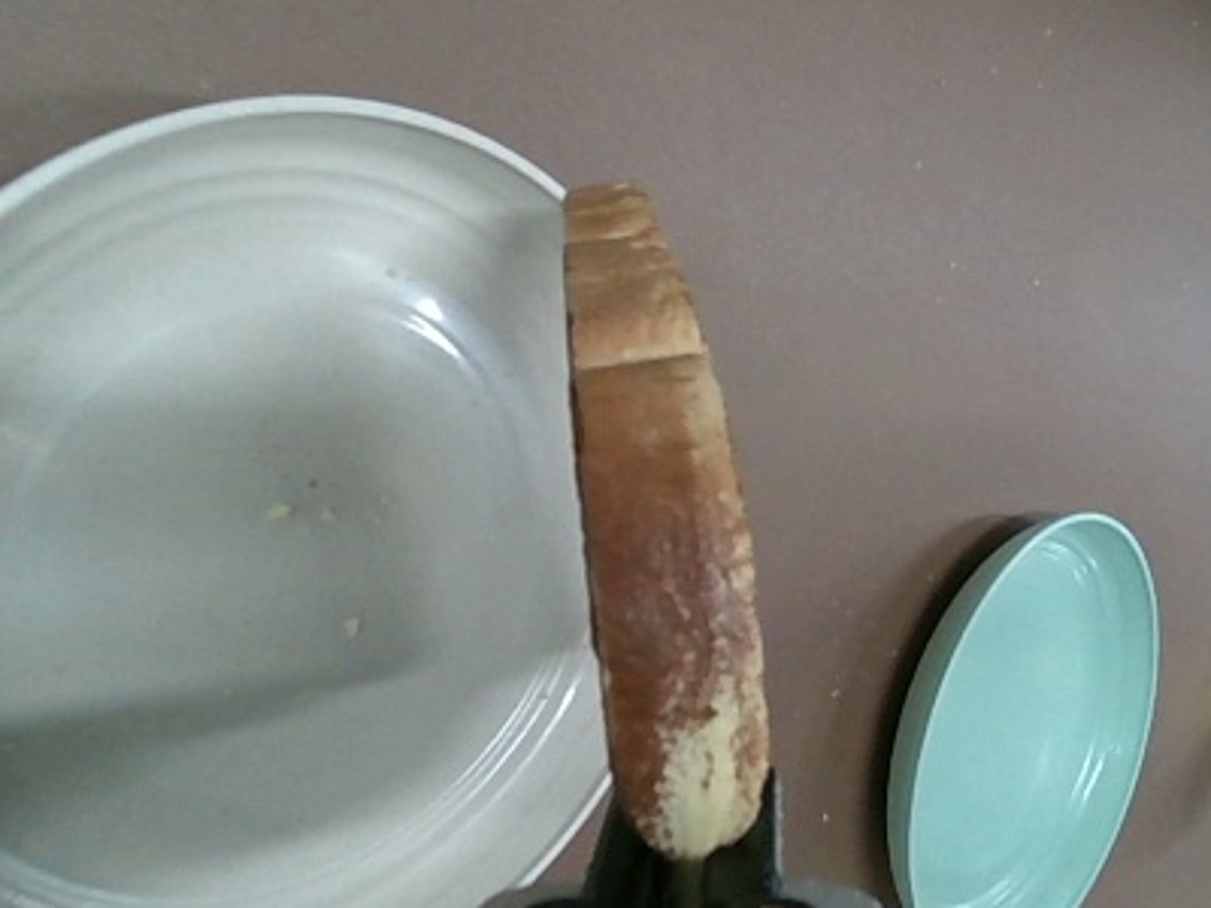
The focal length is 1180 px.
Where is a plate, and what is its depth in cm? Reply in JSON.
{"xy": [152, 558], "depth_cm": 23.4}
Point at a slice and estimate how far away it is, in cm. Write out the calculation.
Position in the image: (670, 558)
Edge pixels: (585, 529), (745, 513)
Size in the image = √((745 - 585)² + (529 - 513)²) = 161 px
Real size ≈ 1.8 cm
Distance from the camera = focal length × real size / size in the image = 1180 × 1.8 / 161 = 13.2 cm
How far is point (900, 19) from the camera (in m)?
0.403
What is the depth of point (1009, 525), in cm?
50.2
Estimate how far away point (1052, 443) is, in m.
0.520
